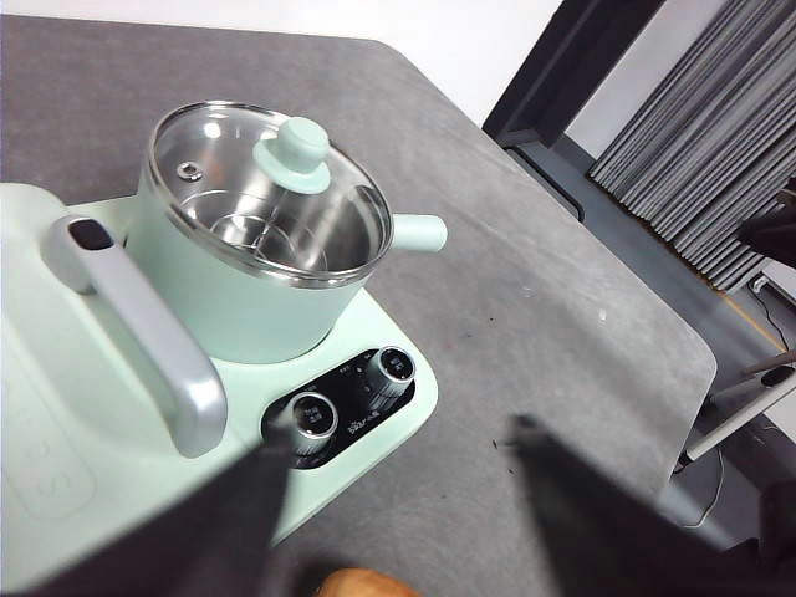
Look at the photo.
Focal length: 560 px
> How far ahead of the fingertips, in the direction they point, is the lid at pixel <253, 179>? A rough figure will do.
26 cm
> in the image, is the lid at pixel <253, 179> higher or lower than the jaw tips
higher
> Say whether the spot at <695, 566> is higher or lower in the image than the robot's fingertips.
lower
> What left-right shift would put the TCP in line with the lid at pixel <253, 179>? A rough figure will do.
10 cm left
